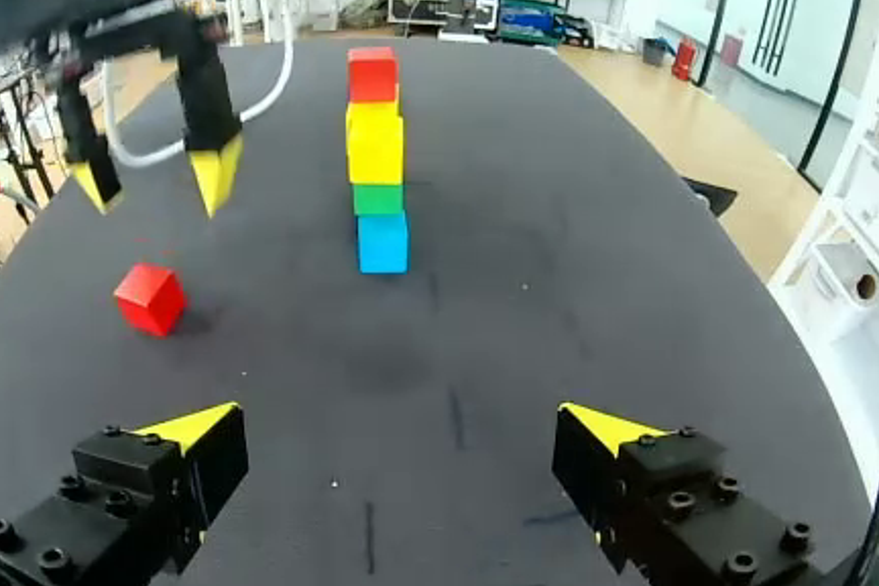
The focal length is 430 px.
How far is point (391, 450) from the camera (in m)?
0.189
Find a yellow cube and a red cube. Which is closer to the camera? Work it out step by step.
Yellow cube: at (373, 133), depth ≈ 23.1 cm
Red cube: at (151, 300), depth ≈ 20.9 cm
Compare the depths: 20.9 < 23.1
Closer: red cube
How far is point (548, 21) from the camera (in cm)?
357.3
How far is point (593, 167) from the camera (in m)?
0.397
